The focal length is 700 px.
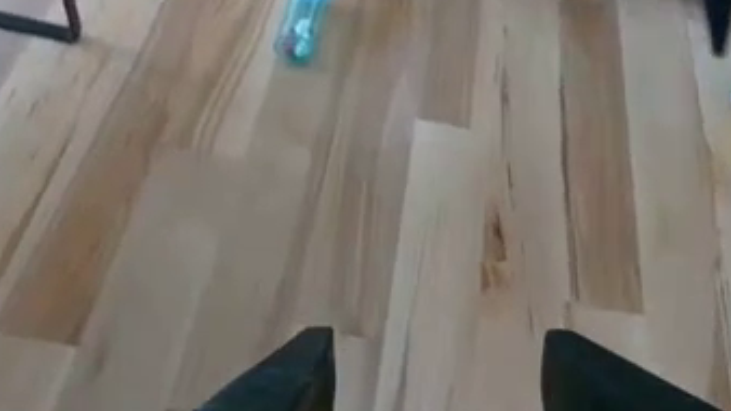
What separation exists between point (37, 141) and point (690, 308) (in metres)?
0.35

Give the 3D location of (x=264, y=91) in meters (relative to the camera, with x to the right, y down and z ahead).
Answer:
(-0.057, -0.064, 0.403)

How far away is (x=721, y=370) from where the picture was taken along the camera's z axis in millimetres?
341

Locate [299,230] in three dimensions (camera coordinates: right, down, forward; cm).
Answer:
(-3.3, 1.3, 35.3)

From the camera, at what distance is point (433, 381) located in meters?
0.32

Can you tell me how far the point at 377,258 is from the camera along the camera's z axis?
350 millimetres

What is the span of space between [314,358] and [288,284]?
0.24m

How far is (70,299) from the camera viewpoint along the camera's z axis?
314 mm

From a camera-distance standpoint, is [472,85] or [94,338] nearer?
[94,338]

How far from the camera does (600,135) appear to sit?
42.4cm

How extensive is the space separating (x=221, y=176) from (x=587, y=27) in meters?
0.28

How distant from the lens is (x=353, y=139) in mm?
393

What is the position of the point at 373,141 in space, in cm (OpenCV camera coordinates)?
(0.4, -3.5, 39.4)

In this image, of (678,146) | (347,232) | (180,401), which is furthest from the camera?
(678,146)

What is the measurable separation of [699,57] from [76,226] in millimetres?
412

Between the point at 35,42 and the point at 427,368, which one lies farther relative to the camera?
the point at 35,42

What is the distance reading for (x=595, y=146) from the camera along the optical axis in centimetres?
41.7

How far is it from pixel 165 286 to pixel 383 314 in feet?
0.34

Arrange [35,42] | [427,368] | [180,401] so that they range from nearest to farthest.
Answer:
[180,401] → [427,368] → [35,42]

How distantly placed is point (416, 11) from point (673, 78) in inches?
6.97

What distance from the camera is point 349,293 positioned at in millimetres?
336

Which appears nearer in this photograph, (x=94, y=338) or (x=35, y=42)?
(x=94, y=338)

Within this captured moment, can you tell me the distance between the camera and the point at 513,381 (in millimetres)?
322
